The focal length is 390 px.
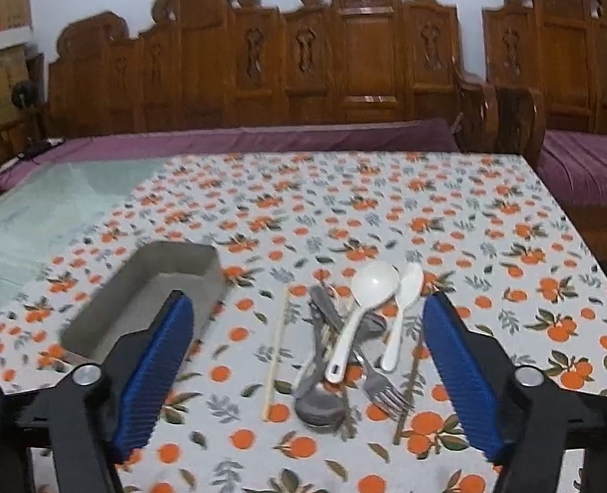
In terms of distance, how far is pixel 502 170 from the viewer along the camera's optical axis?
27.63 inches

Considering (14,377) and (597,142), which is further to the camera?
(597,142)

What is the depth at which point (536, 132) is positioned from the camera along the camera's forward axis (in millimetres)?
771

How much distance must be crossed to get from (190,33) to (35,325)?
1452 mm

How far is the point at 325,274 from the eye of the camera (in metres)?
0.490

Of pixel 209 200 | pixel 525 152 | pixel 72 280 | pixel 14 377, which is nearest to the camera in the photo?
pixel 14 377

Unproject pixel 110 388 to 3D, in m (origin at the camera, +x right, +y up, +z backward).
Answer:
(-0.042, -0.032, -0.074)

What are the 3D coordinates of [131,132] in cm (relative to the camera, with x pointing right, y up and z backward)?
(-83.3, 53.1, -166.5)

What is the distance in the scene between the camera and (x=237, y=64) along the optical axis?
143.9cm

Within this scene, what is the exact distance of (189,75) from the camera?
4.936ft

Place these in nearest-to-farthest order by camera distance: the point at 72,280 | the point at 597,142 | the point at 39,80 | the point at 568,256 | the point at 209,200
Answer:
the point at 568,256, the point at 72,280, the point at 209,200, the point at 597,142, the point at 39,80

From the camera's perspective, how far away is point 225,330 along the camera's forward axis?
420 mm

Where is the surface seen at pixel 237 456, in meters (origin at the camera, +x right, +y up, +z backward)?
(-0.055, -0.179, -0.289)

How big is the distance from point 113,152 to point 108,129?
382 millimetres

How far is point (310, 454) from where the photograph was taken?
287 millimetres

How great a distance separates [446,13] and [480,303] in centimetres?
124.8

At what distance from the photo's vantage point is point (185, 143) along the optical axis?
139.3 cm

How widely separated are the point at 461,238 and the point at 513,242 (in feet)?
0.260

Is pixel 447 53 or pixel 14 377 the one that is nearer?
pixel 14 377

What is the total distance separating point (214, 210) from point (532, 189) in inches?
23.06

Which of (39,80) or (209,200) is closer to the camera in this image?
(209,200)

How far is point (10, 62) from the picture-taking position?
4.892ft

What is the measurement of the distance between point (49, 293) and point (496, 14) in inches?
62.69
